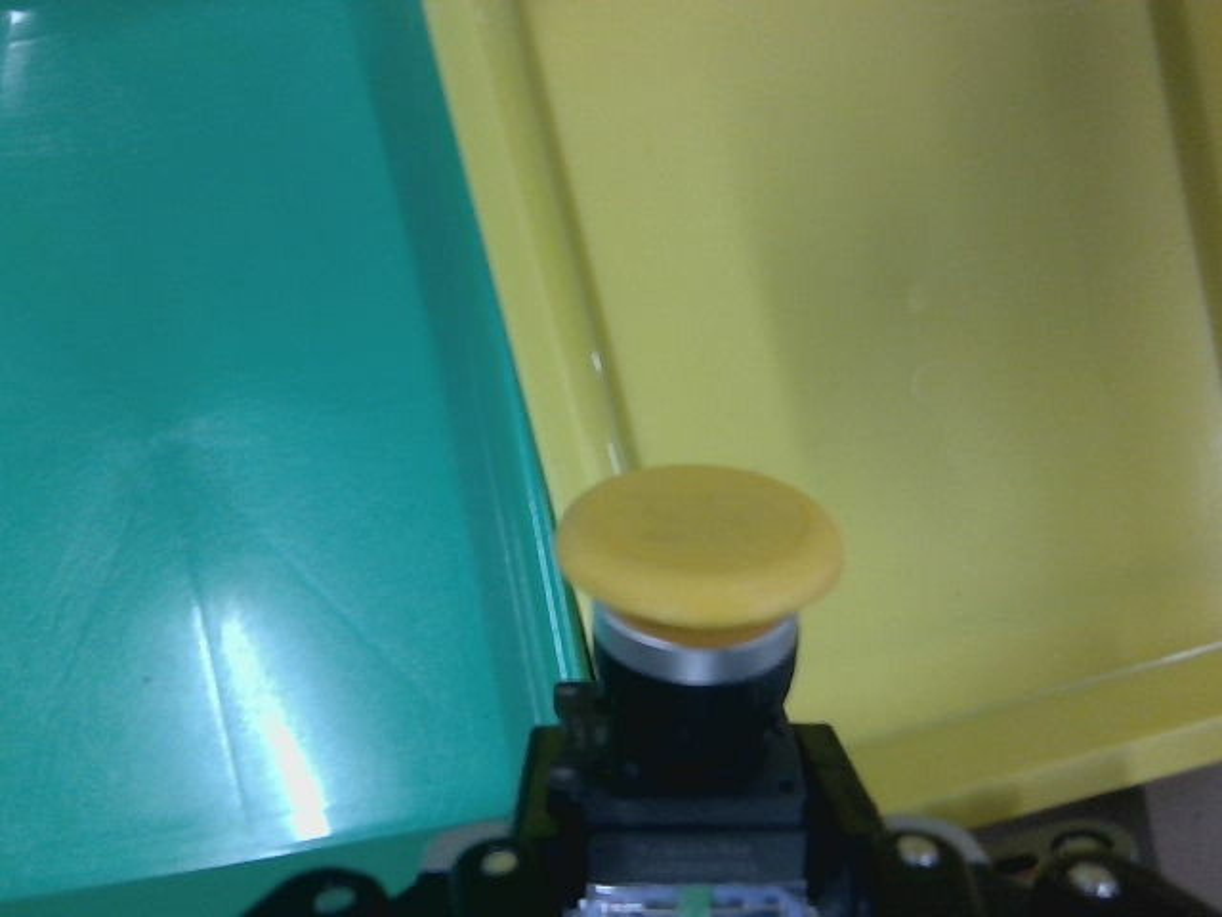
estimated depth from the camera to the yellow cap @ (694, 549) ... 131 mm
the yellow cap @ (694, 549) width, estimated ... 43 mm
